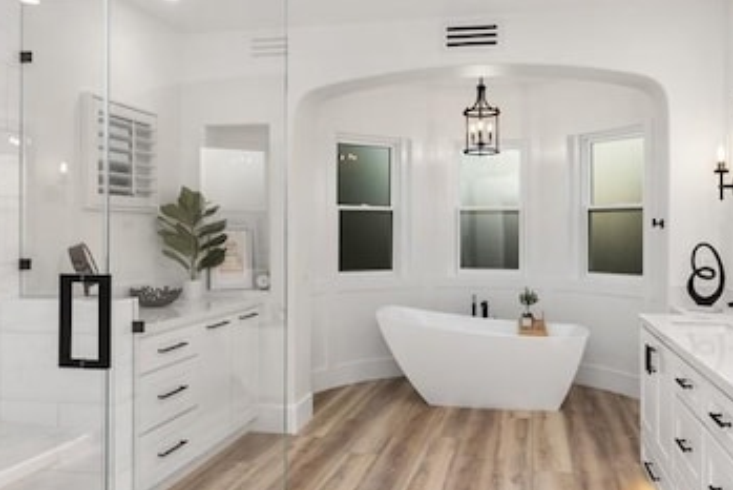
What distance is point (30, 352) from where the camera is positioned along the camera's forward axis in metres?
2.82

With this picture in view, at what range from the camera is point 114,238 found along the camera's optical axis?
2.43 m

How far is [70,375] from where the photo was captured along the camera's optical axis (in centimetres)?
275

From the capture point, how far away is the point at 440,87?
17.7 ft

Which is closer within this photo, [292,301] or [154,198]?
[154,198]

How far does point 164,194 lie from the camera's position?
264 cm

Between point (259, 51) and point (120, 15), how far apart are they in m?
0.69

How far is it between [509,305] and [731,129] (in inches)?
103

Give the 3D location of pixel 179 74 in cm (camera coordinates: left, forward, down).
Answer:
(87, 281, -82)

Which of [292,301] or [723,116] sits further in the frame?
[292,301]

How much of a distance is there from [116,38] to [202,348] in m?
1.47

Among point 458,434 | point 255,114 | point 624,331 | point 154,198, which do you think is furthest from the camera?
point 624,331

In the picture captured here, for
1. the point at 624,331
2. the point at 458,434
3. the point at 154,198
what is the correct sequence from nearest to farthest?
1. the point at 154,198
2. the point at 458,434
3. the point at 624,331

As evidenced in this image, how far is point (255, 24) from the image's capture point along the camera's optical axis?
10.4 ft

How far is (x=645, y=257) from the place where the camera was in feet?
14.1

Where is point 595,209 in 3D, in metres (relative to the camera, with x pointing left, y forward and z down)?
(-2.09, 4.95, -0.33)

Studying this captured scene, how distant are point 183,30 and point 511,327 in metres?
3.40

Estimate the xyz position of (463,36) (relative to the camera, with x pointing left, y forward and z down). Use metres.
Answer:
(-0.67, 3.78, -1.42)

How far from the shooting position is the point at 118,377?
2.61m

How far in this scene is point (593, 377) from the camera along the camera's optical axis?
4.90 m

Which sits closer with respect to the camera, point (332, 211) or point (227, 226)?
point (227, 226)

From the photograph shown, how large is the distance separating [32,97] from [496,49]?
2678mm

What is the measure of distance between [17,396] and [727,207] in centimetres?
395
